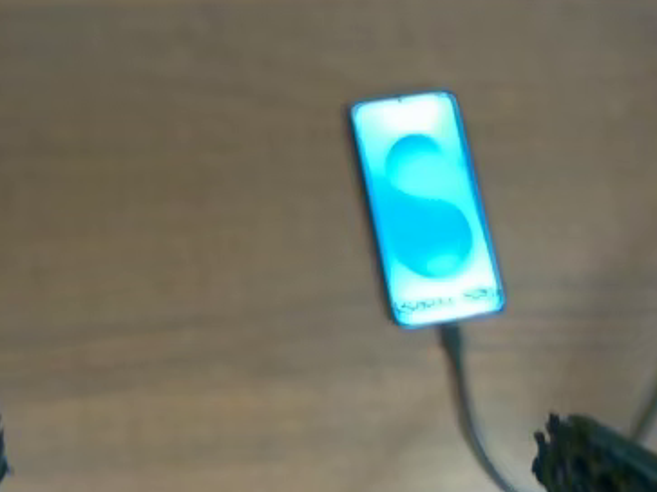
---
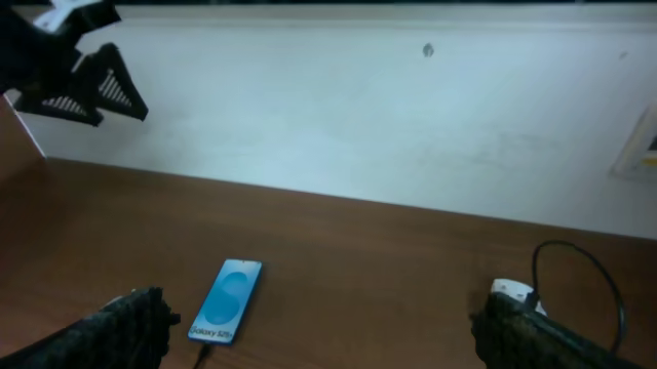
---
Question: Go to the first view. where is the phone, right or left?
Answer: right

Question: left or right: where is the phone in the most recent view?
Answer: left

